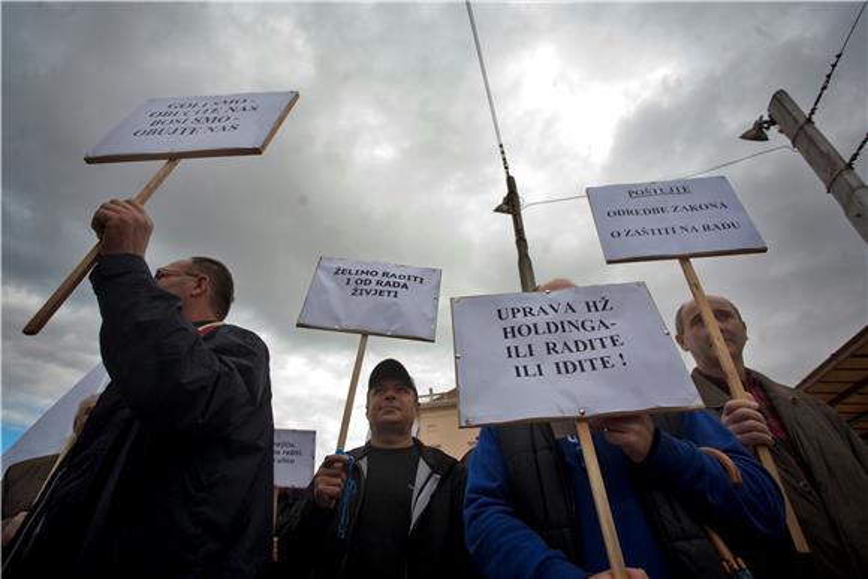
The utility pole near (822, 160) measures twenty centimetres across.
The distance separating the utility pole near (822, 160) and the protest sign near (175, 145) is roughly three hundred ninety centimetres.
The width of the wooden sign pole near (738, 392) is three centimetres.
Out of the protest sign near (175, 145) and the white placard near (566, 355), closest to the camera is the white placard.
